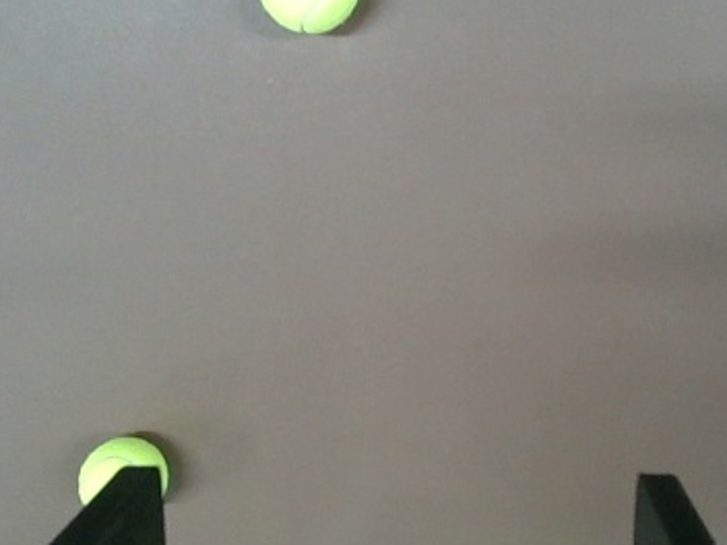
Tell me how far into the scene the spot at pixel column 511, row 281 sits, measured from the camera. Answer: 62.0 cm
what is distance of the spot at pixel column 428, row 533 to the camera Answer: 69.8 cm
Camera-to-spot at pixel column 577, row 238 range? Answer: 60.3 cm
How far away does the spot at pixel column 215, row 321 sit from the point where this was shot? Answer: 66.2 cm
